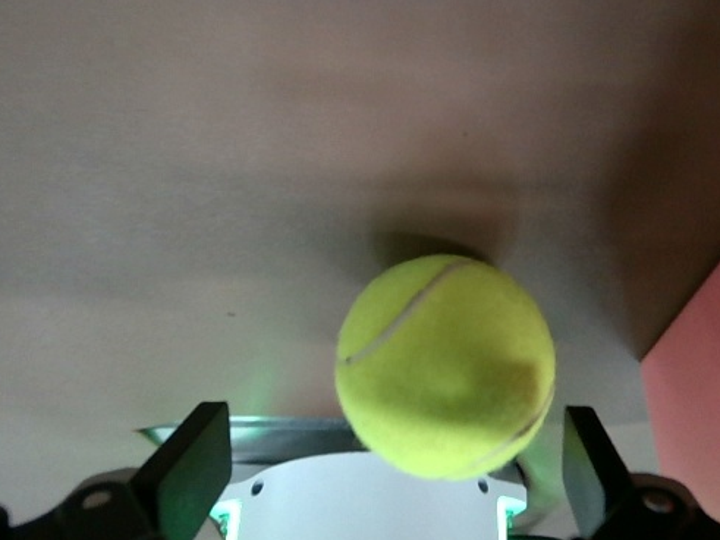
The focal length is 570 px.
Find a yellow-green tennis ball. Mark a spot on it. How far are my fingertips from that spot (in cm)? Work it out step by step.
Where the fingertips would meet: at (401, 417), depth ≈ 16.4 cm
Yellow-green tennis ball: at (446, 358), depth ≈ 14.9 cm
Forward = object depth - fingertip depth = 14.9 - 16.4 = -1.5 cm
Right of the fingertips ≈ 1.3 cm
Down from the fingertips ≈ -2.1 cm
Total distance = √(forward² + right² + down²) = √((-1.5)² + 1.3² + (-2.1)²) = 2.9 cm
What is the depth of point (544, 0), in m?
0.119
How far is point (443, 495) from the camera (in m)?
0.293
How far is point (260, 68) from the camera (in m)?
0.128
